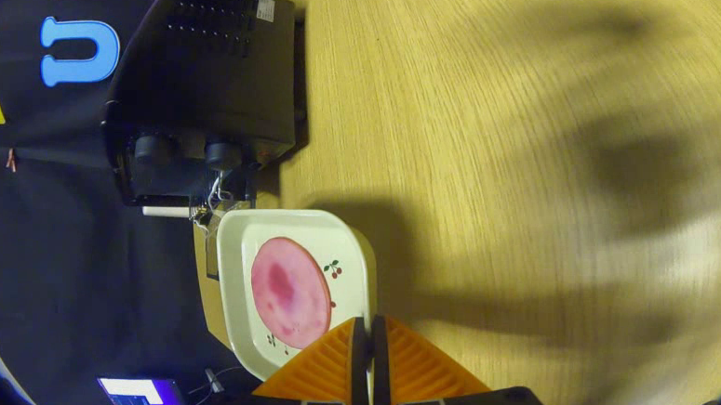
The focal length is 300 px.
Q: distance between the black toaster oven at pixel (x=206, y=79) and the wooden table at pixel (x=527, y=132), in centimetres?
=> Estimated: 24.3 centimetres.
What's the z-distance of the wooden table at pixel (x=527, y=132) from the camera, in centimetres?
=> About 13.4 centimetres from the camera.
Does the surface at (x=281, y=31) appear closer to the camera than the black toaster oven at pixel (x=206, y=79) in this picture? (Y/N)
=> N
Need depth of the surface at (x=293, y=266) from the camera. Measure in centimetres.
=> It's roughly 20.4 centimetres from the lens.
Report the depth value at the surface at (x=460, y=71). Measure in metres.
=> Around 0.161 metres.
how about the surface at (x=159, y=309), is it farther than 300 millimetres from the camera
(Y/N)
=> Y
